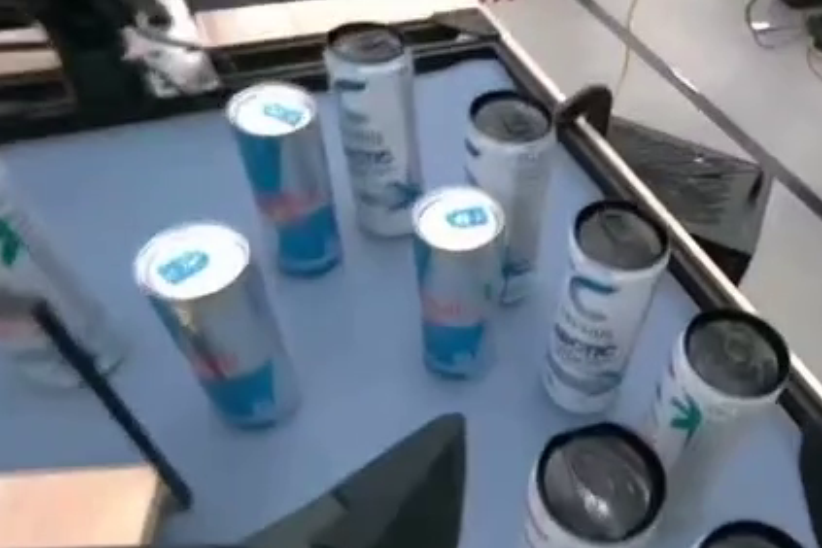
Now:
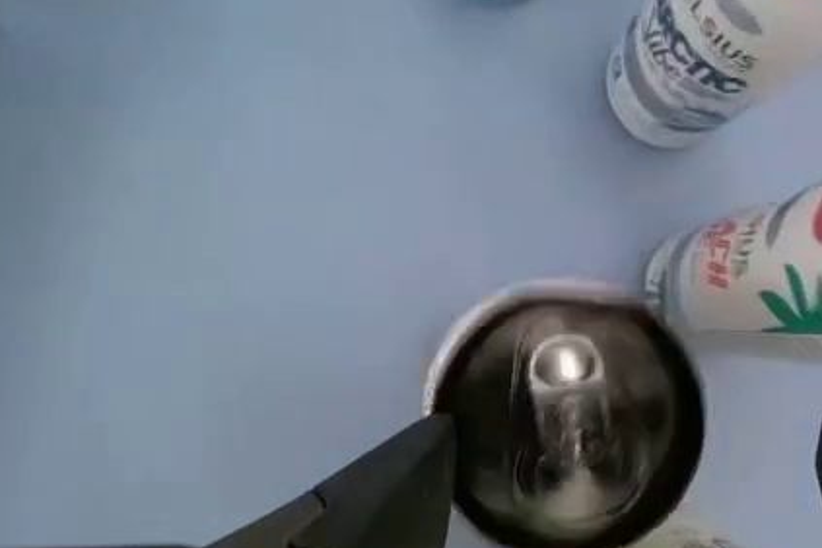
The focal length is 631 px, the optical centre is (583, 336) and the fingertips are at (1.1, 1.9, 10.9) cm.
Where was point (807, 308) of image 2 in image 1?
[687, 409]
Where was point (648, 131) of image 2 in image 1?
[583, 404]
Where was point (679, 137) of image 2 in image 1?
[601, 398]
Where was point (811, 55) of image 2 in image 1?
[638, 317]
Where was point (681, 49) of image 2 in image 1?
[577, 345]
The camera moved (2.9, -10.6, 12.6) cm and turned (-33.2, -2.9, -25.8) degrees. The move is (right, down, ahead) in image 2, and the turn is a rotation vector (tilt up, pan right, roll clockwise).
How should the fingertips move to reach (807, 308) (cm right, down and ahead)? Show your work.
Match in image 1: (687, 409)
Lens distortion: small
With the camera's turn undone = (687, 409) rotated by (33.2, 2.9, 25.8) degrees = (772, 86)
Disparity in y = 86 - 308 = -222 px
Pixels from centre = 86 - 336 = -250 px
Depth = (focal length * move down - pixels from centre * move ahead) / disparity = (631 * (-10.6) - (-250) * 12.6) / (-222) = (-6688.6 - (-3150)) / (-222) = -3538.6 / (-222) = 15.9 cm
Right of the camera = (x - centre x) * depth / focal length = (807 - 583) * 15.9 / 631 = 5.6 cm
Down from the camera = (y - centre y) * depth / focal length = (308 - 336) * 15.9 / 631 = -0.7 cm
Offset = (right, down, depth) - fingertips = (5.6, -0.7, 15.9) - (1.1, 1.9, 10.9) = (4.5, -2.6, 5.0) cm
Would the fingertips close on that exact spot? no
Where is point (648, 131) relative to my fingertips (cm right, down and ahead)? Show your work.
Match in image 1: (583, 404)
Lens distortion: small
With the camera's turn undone = (583, 404) rotated by (33.2, 2.9, 25.8) degrees = (673, 28)
Disparity in y = 28 - 131 = -103 px
Pixels from centre = 28 - 336 = -308 px
Depth = (focal length * move down - pixels from centre * move ahead) / disparity = (631 * (-10.6) - (-308) * 12.6) / (-103) = (-6688.6 - (-3880.8)) / (-103) = -2807.8 / (-103) = 27.3 cm
Right of the camera = (x - centre x) * depth / focal length = (648 - 583) * 27.3 / 631 = 2.8 cm
Down from the camera = (y - centre y) * depth / focal length = (131 - 336) * 27.3 / 631 = -8.9 cm
Offset = (right, down, depth) - fingertips = (2.8, -8.9, 27.3) - (1.1, 1.9, 10.9) = (1.7, -10.8, 16.4) cm
Would the fingertips close on that exact spot? no
